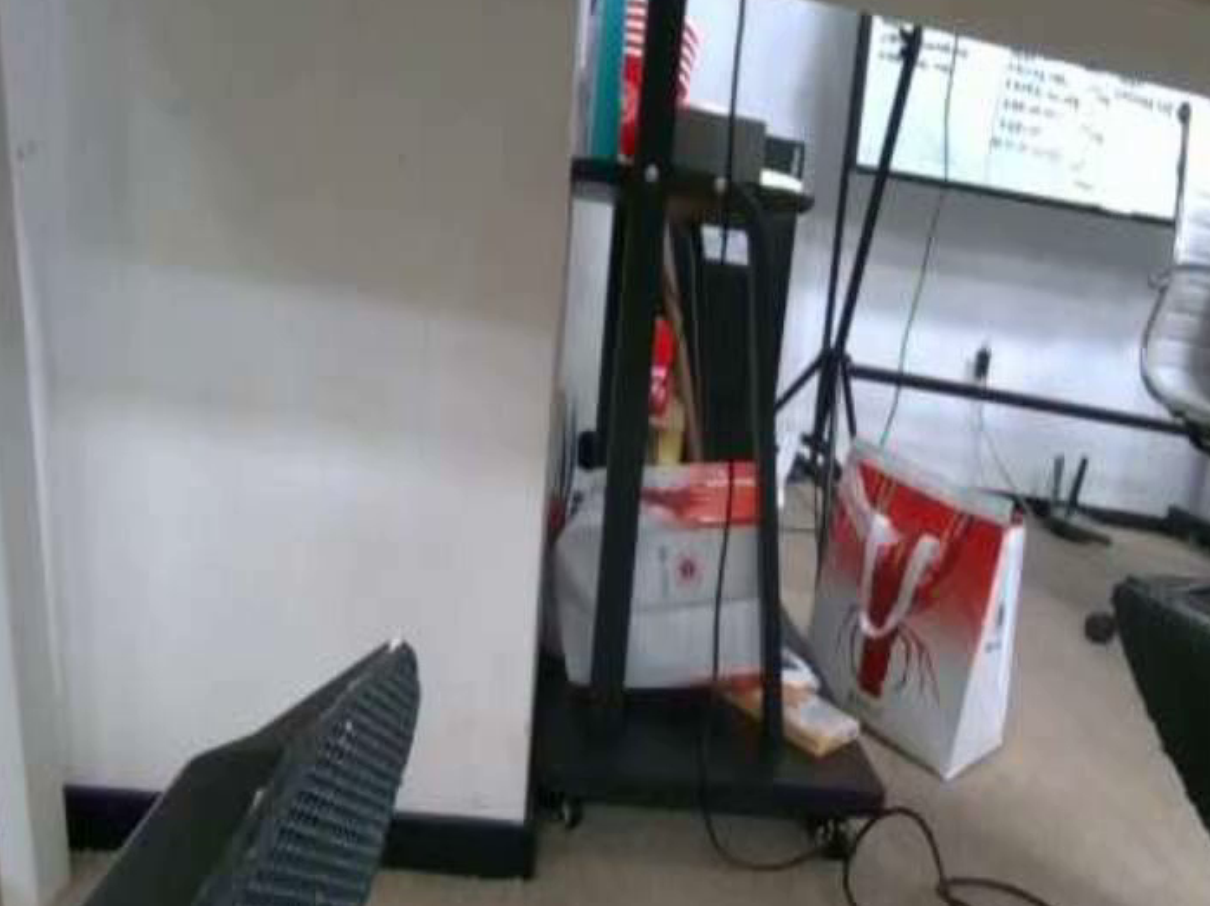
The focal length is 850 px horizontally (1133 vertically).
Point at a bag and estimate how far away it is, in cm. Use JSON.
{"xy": [917, 588], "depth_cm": 121.7}
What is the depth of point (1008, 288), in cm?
288.0
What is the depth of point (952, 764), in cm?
121.4
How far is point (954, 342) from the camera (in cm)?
290.2
